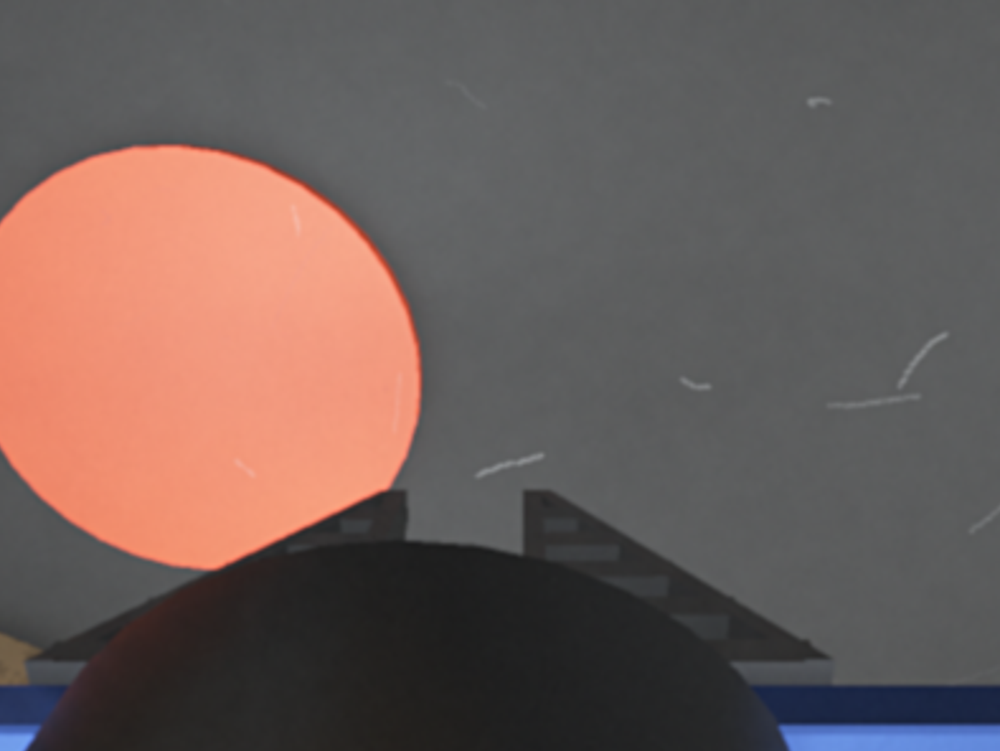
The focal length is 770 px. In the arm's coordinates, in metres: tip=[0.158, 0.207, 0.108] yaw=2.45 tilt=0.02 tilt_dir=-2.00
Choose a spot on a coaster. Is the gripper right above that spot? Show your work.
Coaster: pixel (191, 353)
Going straight down, the gripper lands at: (480, 393)
Gap right in the image: about -0.062 m
Gap up in the image: about 0.011 m
Image right, in the arm's axes = (cos(yaw), sin(yaw)) = (cos(2.45), sin(2.45)) = (-0.770, 0.638)
Image up, in the arm's axes = (-sin(yaw), cos(yaw)) = (-0.638, -0.770)
Move = gap right * image right + gap up * image up = -0.062 * (-0.770, 0.638) + 0.011 * (-0.638, -0.770) = (0.041, -0.048) m
New position = tip + move = (0.158, 0.207) + (0.041, -0.048) = (0.199, 0.159) m
Distance to move = sqrt(0.041^2 + (-0.048)^2) = 0.063 m
Lined up (within 0.02 m)? 0.063 >= 0.02, so no
